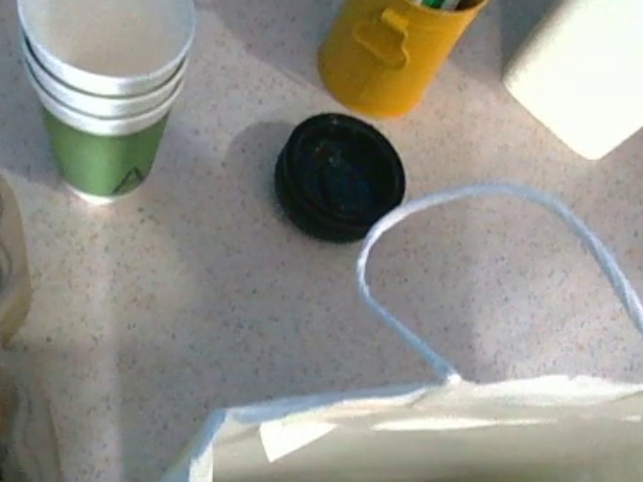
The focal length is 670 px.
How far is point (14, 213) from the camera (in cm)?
35.2
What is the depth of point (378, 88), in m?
0.504
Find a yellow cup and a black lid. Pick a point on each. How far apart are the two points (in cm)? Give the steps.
Yellow cup: at (381, 55), depth ≈ 47.0 cm
Black lid: at (338, 168), depth ≈ 47.9 cm
Offset in the image plane ≈ 8.4 cm
Depth offset = 47.9 − 47.0 = 0.9 cm
Total distance = √(offset in the image plane² + depth offset²) = √(8.4² + 0.9²) = 8.4 cm
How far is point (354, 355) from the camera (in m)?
0.462
